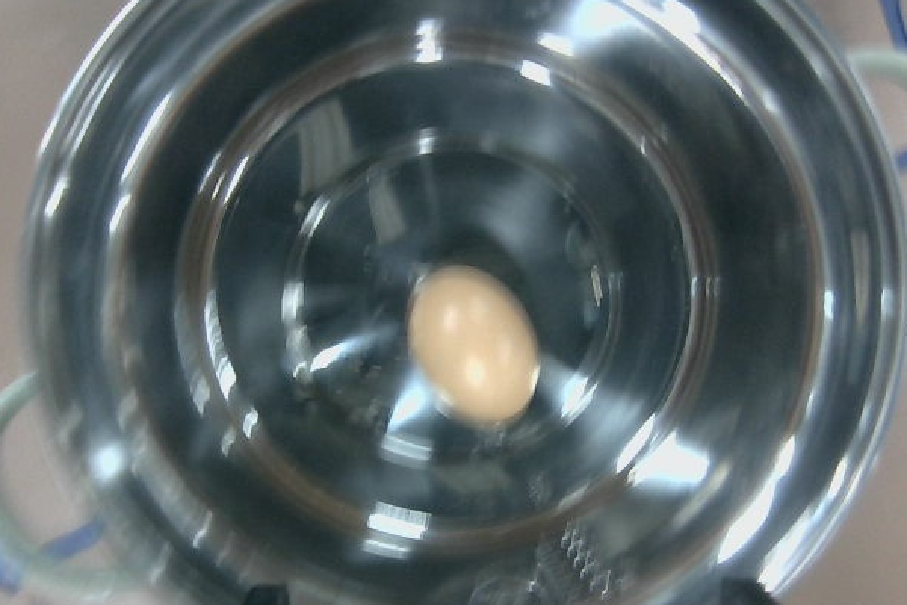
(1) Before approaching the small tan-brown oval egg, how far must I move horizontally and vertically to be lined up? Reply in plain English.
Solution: Adjust 0.3 centimeters to the left and 5.0 centimeters up.
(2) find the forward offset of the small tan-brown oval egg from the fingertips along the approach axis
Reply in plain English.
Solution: Approx. 8.6 centimeters.
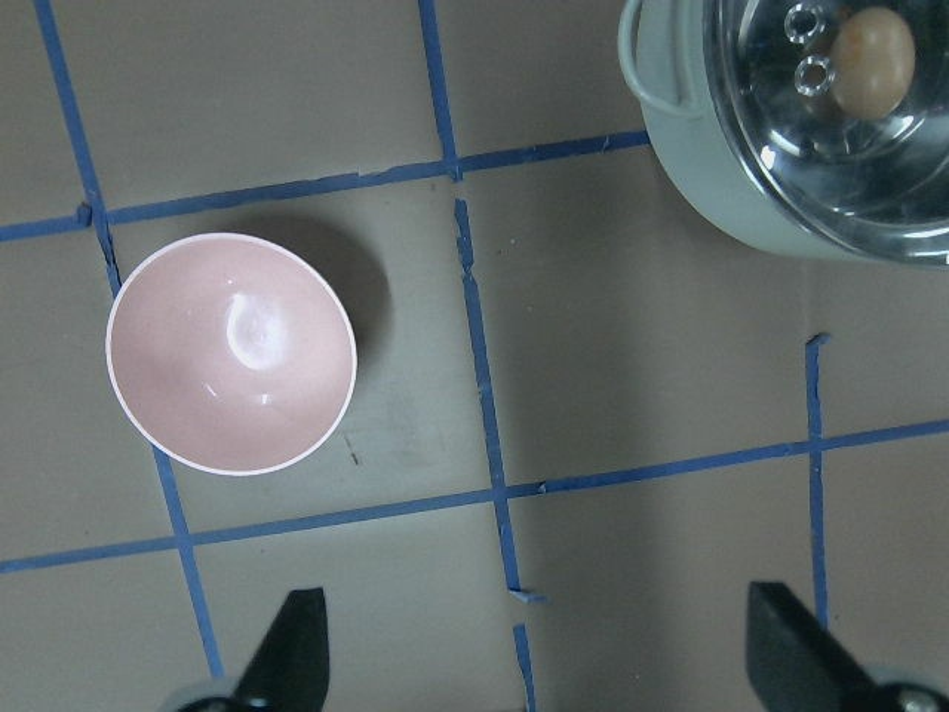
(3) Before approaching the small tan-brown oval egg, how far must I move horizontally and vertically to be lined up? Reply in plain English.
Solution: Adjust 20.2 centimeters to the right and 20.1 centimeters up.
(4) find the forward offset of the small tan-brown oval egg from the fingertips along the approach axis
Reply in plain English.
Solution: Approx. 23.8 centimeters.
